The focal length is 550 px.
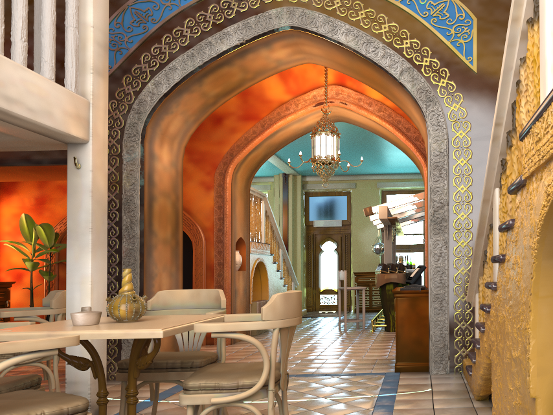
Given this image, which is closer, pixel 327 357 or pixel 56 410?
pixel 56 410

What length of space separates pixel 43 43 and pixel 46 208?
7.03 meters

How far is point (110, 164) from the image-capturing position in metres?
7.80

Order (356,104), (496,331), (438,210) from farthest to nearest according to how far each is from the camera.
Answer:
(356,104) → (438,210) → (496,331)

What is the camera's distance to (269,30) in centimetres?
748

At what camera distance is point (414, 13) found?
7016 millimetres

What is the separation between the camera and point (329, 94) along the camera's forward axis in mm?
10359

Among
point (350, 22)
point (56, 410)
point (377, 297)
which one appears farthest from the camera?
point (377, 297)

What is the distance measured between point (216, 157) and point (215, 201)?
32.6 inches

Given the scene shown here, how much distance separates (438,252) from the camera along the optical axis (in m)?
6.52

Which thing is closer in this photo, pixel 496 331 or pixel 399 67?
pixel 496 331

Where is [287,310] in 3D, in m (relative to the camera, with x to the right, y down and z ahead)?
(0.07, 0.63, 3.46)

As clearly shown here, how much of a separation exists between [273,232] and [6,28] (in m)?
7.11

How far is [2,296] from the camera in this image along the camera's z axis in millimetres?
10975

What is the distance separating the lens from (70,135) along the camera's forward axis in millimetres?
5237

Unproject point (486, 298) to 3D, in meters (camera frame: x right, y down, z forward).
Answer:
(1.87, 0.81, 4.68)

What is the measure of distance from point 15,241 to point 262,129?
4946mm

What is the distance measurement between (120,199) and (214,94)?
194cm

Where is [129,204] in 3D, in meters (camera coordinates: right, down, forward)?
(-1.75, -0.01, 7.56)

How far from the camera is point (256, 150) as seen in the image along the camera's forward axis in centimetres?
1108

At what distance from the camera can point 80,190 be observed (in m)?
5.44

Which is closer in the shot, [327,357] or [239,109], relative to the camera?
[327,357]

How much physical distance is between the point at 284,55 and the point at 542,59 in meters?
5.93
